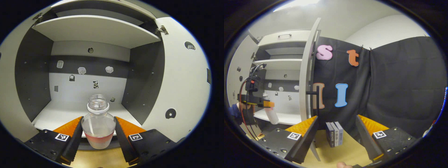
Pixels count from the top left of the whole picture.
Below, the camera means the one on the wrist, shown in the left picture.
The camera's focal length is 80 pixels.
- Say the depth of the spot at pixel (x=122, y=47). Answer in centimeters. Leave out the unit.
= 41.7
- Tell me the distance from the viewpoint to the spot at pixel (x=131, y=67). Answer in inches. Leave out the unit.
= 17.2
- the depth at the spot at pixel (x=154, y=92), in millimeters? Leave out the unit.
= 248
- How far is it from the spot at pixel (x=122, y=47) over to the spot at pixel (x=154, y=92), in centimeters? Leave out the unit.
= 35.1
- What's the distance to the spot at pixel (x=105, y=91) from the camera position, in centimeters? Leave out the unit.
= 46.2
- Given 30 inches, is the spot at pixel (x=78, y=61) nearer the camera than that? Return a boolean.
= True
